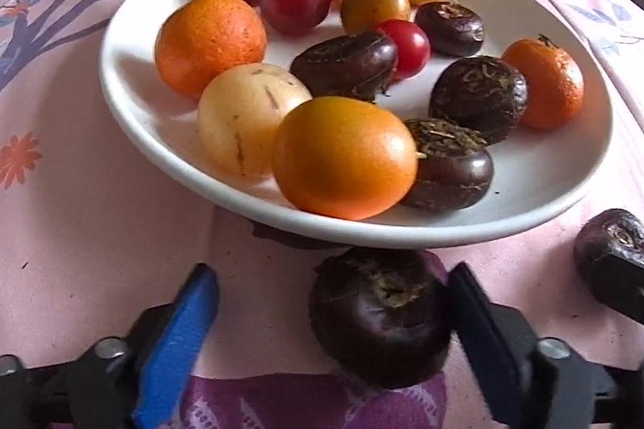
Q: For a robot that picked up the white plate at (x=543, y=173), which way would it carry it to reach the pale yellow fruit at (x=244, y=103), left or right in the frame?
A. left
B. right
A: A
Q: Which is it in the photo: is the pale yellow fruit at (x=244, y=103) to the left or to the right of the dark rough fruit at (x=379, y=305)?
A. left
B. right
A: A
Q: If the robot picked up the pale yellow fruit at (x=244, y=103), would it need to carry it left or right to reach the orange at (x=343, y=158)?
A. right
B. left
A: A
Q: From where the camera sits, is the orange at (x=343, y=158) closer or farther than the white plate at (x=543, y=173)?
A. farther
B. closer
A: B
